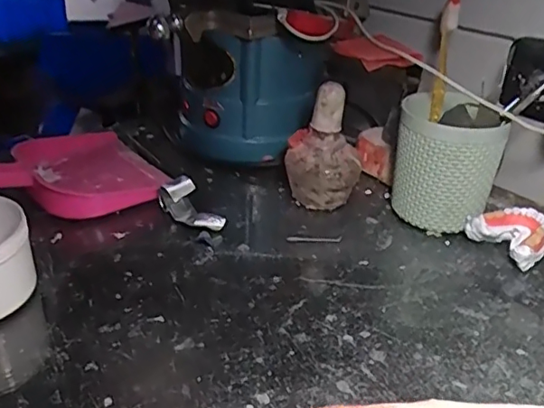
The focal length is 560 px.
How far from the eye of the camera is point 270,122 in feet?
2.002

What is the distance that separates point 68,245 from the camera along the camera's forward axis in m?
0.494

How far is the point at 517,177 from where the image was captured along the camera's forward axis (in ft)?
2.021

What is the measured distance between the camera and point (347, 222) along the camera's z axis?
544mm

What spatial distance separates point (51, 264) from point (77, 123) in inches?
20.59

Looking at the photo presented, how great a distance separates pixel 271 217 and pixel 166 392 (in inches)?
9.88

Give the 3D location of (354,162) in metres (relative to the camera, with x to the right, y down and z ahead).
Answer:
(0.079, -0.039, 0.537)

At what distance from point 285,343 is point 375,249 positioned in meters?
0.149

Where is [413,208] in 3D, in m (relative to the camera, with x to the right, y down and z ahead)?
(0.132, 0.005, 0.522)

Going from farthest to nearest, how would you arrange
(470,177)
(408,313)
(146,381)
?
(470,177) > (408,313) > (146,381)

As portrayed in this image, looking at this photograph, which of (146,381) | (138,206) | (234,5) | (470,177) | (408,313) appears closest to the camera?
(146,381)

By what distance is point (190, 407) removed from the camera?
343 millimetres

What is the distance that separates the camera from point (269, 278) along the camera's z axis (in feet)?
1.504

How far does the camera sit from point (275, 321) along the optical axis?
41.5 centimetres

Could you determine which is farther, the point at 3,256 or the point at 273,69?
the point at 273,69

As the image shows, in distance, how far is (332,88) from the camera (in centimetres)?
50.9

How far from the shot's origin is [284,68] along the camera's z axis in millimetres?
577

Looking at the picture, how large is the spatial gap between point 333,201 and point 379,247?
2.78 inches

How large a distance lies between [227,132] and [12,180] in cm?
21.7

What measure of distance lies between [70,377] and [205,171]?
0.296 m

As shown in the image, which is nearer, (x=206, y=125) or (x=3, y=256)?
(x=3, y=256)

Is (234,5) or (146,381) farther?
(234,5)

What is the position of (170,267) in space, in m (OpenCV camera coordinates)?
(-0.084, 0.053, 0.464)
